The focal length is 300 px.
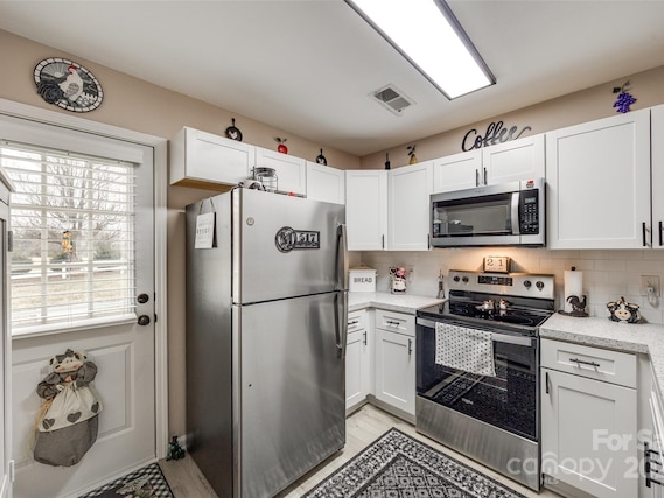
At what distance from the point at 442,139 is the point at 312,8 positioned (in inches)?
70.6

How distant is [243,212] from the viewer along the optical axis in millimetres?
1554

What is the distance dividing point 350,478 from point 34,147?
2594mm

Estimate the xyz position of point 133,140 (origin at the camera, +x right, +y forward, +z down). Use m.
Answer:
(-1.24, 1.91, -0.68)

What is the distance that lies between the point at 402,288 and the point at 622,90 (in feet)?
7.06

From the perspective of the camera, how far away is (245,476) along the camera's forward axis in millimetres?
1555

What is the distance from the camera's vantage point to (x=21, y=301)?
5.19 ft

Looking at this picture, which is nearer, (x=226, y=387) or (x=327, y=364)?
(x=226, y=387)

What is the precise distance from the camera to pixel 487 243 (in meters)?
2.15

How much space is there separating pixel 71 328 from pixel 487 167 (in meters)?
2.86

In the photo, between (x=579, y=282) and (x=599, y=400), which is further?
(x=579, y=282)

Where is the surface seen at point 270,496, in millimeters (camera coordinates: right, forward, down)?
(-337, 1658, 1359)

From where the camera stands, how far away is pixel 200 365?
1914 millimetres

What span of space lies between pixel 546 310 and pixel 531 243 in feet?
1.83

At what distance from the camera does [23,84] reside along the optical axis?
5.25ft

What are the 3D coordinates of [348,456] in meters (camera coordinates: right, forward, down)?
(0.11, 2.03, 1.41)

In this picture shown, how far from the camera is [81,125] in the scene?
173 centimetres

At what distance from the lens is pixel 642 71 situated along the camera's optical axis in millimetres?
1806

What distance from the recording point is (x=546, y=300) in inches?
83.7

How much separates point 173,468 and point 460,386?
1.94 metres

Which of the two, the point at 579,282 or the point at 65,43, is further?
the point at 579,282
